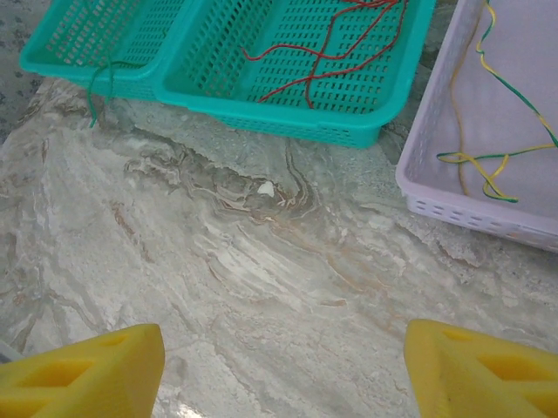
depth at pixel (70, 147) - 21.0 in.
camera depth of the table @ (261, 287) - 14.0 in.
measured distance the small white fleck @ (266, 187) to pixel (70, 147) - 13.9 in.
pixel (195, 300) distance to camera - 14.7 in.
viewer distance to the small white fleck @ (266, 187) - 15.6 in.
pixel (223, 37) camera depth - 16.6 in.
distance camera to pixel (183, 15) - 15.2 in.
